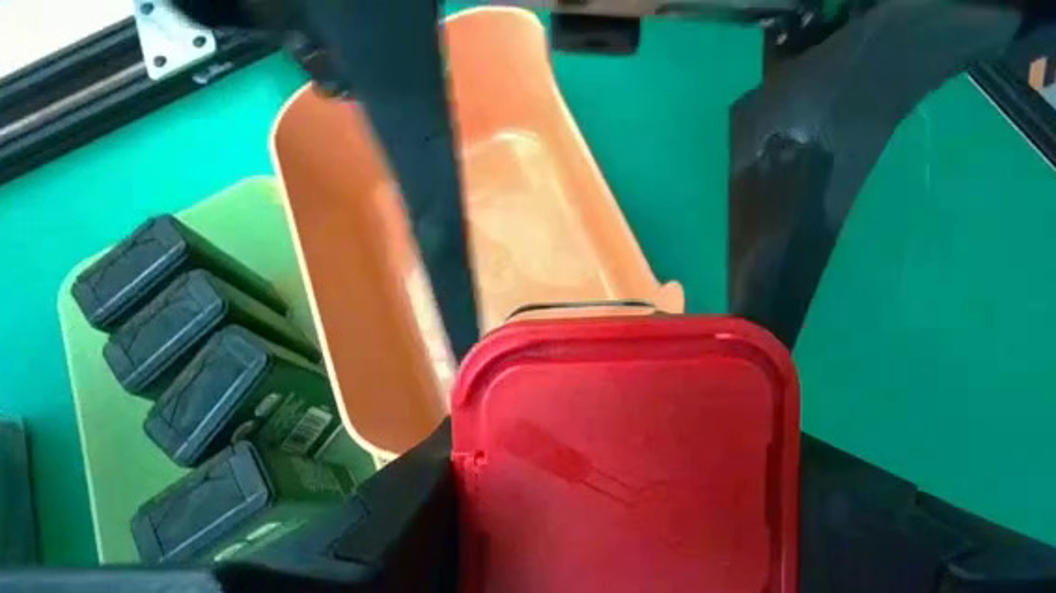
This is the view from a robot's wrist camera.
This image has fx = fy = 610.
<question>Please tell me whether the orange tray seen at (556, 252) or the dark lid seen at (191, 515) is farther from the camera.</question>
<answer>the orange tray</answer>
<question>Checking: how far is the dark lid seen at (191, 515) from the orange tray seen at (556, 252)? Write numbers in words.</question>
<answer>twenty-one centimetres</answer>
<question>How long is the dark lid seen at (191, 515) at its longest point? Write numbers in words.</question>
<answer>six centimetres</answer>
